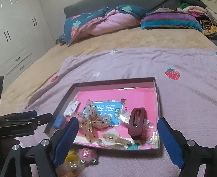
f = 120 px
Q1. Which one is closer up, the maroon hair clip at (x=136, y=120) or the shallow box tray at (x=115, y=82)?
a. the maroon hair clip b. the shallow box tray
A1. a.

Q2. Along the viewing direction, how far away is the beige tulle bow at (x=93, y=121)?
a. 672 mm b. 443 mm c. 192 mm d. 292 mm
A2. d.

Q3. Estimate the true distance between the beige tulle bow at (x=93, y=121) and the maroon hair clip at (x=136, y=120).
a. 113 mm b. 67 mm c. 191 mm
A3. a.

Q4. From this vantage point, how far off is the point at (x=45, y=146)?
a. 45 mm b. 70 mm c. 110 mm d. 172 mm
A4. b.

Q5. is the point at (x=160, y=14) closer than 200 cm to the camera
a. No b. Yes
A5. b.

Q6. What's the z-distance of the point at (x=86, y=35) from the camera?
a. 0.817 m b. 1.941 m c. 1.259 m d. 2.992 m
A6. c.

